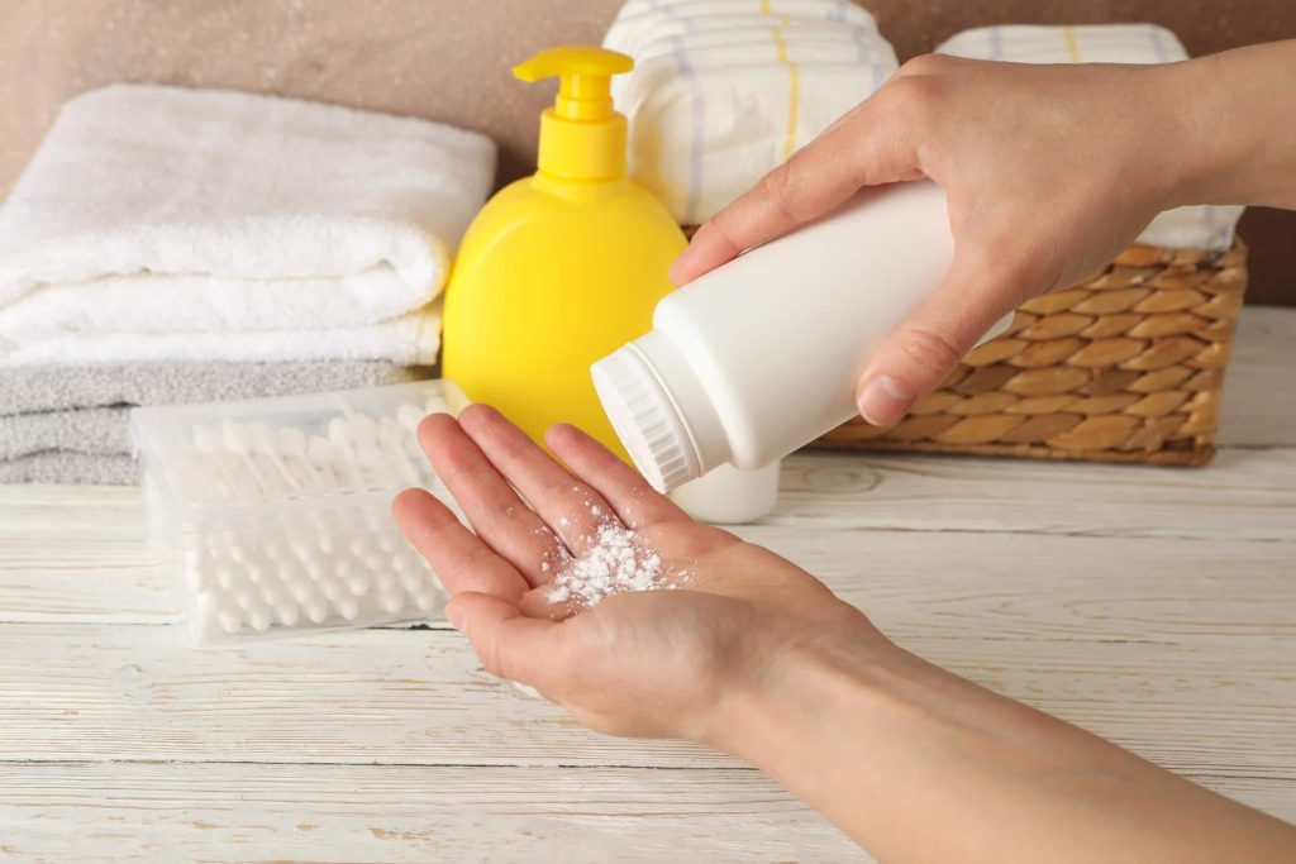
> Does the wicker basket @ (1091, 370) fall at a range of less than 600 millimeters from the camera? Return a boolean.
False
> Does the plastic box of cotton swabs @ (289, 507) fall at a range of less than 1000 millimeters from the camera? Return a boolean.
True
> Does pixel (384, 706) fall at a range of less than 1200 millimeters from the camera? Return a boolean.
True
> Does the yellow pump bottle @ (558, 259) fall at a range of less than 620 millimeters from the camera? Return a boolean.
False
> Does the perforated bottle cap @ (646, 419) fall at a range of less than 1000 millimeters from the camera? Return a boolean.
True
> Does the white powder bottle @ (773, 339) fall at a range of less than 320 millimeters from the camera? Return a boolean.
False
